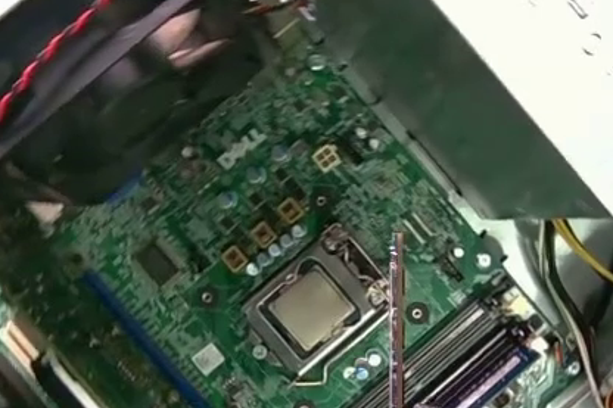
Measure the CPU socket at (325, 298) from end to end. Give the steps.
True size ≈ 6.7 cm
Edges: (269, 349), (370, 260)
Size in the image = sqrt((370 - 269)^2 + (349 - 260)^2) = 135 px
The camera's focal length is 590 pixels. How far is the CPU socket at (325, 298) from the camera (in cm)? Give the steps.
Depth = focal length * true size / size in the image = 590 * 6.7 / 135 = 29.3 cm
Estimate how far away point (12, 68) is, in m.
0.152
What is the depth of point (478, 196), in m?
0.281
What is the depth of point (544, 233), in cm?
29.2
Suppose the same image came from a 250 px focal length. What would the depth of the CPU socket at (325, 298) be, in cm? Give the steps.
Depth = focal length * true size / size in the image = 250 * 6.7 / 135 = 12.4 cm
